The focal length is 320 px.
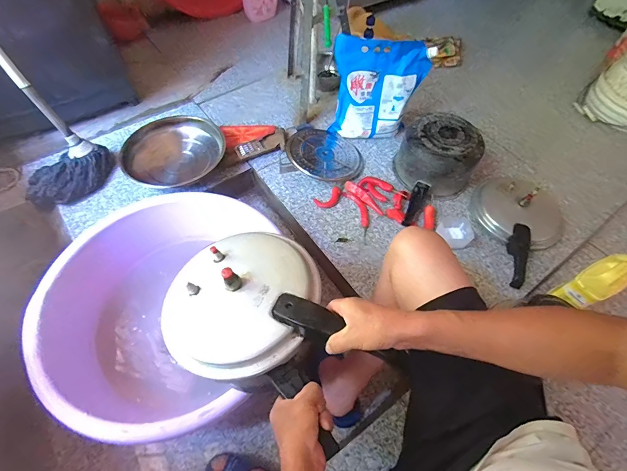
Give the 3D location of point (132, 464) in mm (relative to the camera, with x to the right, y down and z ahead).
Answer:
(-414, 525, 743)

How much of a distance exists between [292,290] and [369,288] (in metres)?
0.410

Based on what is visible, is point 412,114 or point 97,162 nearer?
point 97,162

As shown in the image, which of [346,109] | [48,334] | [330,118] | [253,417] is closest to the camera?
[48,334]

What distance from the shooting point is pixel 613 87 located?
46.87 inches

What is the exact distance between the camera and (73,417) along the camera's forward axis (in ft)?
1.957

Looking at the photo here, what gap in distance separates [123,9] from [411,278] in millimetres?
1653

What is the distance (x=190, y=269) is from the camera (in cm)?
57.7

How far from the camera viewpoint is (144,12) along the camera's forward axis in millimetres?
1440

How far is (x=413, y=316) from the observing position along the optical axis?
40.4 cm

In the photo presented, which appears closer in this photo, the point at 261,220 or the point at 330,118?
the point at 261,220

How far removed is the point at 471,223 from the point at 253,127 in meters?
0.810

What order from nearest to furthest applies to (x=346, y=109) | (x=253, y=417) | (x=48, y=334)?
(x=48, y=334), (x=253, y=417), (x=346, y=109)

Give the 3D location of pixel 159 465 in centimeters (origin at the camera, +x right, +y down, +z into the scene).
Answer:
(-35.4, 52.6, 74.3)

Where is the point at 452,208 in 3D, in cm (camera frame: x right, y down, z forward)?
(43.9, -8.4, 102.2)

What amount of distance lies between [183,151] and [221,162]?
13.0 cm

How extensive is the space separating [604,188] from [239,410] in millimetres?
1361

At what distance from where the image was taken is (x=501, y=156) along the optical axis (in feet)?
3.724

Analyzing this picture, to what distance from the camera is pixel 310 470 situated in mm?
383

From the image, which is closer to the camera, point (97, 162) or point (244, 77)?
point (97, 162)

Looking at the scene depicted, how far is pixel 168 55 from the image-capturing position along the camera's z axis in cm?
138.8

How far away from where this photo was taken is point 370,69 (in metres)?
0.982

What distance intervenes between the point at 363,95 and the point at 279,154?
332 millimetres
